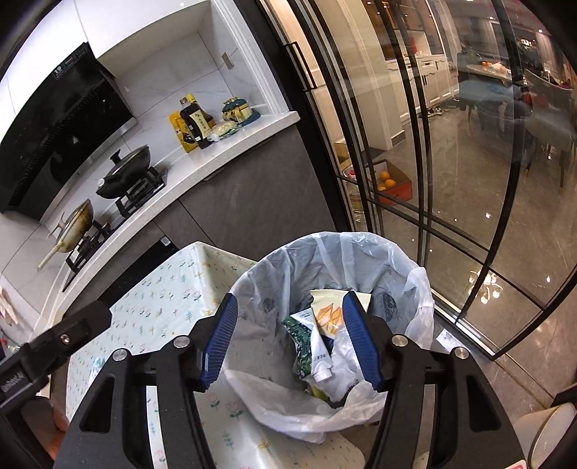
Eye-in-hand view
Prompt: Estimate the distance from the camera to the trash seen at x=317, y=339. A rough figure will do. Reply in plain English.
Response: Around 32 cm.

Prompt: Under 50 cm from the camera, pixel x=236, y=228?
Response: no

Prompt: Depth check: is pixel x=393, y=167 in front of pixel x=152, y=286 from the camera's point of view?
Response: no

Prompt: Depth to pixel x=325, y=279, please. A rough figure will do. Reply in plain English.
Response: Its depth is about 37 cm.

Prompt: Given pixel x=234, y=172 and pixel x=219, y=139, return the one closer to the camera. Reply in plain English.
Response: Closer: pixel x=234, y=172

Prompt: What's the depth of pixel x=137, y=191 in this frame? A rough figure will do. Reply in plain English.
Response: Pixel x=137, y=191 sits about 81 cm away.

Prompt: Give an estimate of the distance between pixel x=152, y=286 and the trash seen at x=317, y=339. A rough figure will do. Reply in plain English.
Response: Close to 35 cm.

